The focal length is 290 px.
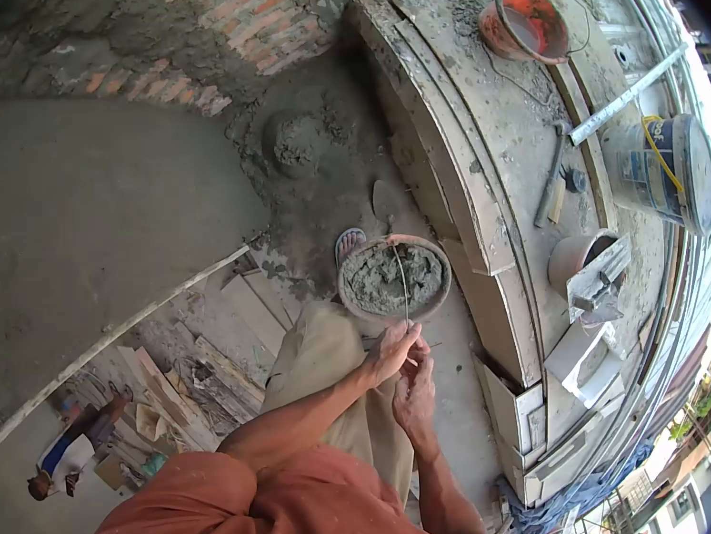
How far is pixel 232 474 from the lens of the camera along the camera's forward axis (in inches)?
8.90

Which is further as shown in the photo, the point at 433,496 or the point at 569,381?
the point at 569,381

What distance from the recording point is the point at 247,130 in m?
0.948

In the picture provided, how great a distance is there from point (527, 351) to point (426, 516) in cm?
61.7

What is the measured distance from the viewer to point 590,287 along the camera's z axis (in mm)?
514

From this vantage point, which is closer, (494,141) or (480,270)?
(494,141)

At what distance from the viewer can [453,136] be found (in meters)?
0.614

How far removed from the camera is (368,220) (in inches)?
41.21

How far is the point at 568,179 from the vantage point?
23.46 inches

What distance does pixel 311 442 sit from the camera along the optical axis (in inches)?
15.12

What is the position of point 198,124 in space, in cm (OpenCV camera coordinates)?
(-50.4, -48.1, 78.8)

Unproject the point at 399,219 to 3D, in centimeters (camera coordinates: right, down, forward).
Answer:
(16.0, -17.1, 104.1)

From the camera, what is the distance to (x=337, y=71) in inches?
34.89

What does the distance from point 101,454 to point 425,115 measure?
163.63 inches

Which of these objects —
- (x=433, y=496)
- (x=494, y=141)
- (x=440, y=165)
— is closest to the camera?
(x=433, y=496)

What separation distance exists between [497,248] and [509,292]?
0.139m

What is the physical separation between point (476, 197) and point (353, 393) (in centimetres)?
51.7

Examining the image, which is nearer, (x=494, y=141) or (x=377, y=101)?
(x=494, y=141)

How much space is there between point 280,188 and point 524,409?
47.21 inches

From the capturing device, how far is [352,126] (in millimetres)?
947

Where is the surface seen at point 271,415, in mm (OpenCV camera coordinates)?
(-115, 209, 362)

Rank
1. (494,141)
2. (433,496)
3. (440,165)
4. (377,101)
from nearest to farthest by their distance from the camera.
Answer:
(433,496) < (494,141) < (440,165) < (377,101)

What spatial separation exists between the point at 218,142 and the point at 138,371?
1.474m
